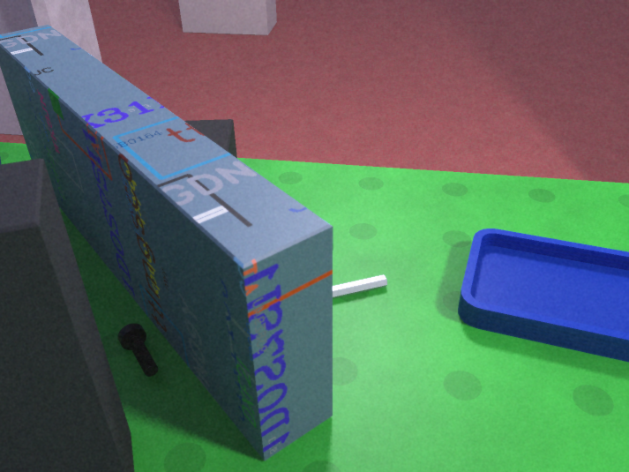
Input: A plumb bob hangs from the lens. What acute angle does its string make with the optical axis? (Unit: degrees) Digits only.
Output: 54
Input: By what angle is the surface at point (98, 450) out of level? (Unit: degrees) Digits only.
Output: 90
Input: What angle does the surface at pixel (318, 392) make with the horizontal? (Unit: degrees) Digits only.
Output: 90
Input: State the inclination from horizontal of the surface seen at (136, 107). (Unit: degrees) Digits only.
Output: 0
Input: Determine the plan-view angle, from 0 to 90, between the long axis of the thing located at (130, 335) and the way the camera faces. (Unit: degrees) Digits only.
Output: 32
